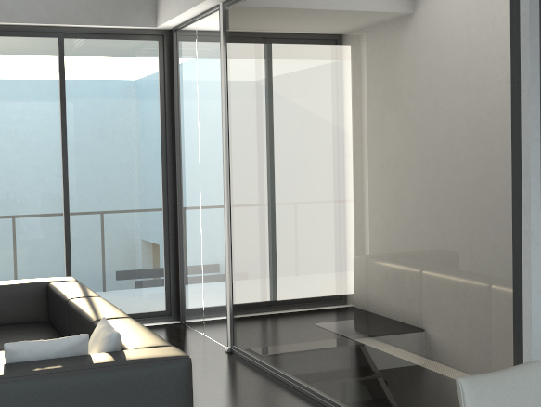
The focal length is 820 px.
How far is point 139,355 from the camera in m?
3.55

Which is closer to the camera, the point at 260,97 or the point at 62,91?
the point at 260,97

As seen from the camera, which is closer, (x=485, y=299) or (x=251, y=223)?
(x=485, y=299)

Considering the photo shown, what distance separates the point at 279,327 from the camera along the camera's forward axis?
559 centimetres

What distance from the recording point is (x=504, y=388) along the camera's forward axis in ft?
7.01

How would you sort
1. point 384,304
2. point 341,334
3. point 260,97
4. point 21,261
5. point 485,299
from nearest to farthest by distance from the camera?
point 485,299
point 384,304
point 341,334
point 260,97
point 21,261

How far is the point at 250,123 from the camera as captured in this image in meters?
5.90

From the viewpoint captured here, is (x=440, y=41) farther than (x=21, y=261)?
No

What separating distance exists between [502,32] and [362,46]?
1105mm

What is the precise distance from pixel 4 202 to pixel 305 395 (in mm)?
3277

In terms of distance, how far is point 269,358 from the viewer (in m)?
5.77

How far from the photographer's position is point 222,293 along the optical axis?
21.6ft

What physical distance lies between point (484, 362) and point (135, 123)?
15.0 ft

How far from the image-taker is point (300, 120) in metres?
5.18

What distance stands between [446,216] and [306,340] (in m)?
1.69

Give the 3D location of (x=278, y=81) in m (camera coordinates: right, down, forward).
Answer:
(0.05, -0.80, 5.43)

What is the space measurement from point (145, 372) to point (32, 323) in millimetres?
2453

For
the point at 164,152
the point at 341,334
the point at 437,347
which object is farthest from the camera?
the point at 164,152

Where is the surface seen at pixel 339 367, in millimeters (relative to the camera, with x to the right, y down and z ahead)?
(396, 955, 4864)

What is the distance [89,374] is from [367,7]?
2.38 m

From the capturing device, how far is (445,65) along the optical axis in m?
3.82

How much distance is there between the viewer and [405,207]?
4174 mm

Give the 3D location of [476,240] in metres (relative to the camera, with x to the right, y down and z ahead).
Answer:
(0.89, 0.16, 3.68)
